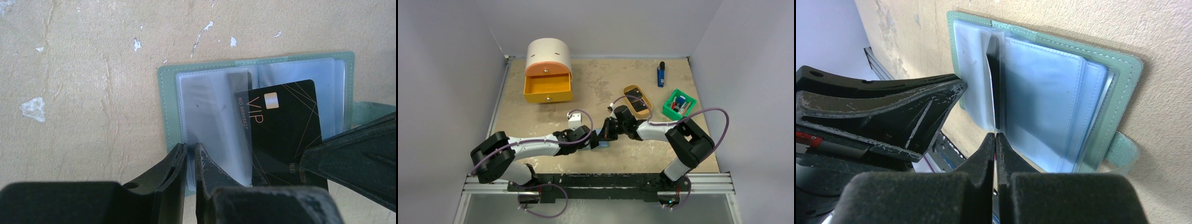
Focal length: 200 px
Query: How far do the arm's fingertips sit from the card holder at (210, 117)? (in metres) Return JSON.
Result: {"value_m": 0.028}
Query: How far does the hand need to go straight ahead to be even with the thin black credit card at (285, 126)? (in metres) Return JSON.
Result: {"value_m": 0.006}
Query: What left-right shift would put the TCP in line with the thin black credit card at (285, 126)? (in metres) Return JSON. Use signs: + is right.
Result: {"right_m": 0.066}
